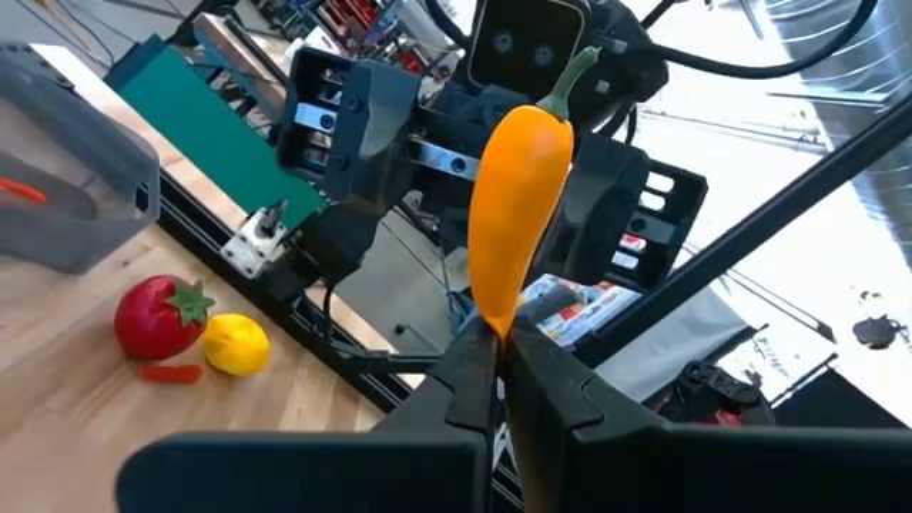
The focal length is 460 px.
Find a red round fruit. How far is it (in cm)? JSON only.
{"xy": [163, 308], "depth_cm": 37.2}
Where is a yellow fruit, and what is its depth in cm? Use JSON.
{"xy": [235, 341], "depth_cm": 44.0}
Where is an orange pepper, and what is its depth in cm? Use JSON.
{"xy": [527, 157], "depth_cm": 9.2}
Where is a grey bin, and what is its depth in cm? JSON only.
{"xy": [71, 154], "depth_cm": 46.7}
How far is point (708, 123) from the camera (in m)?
3.733
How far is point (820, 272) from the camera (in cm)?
338.9
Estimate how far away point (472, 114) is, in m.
0.202
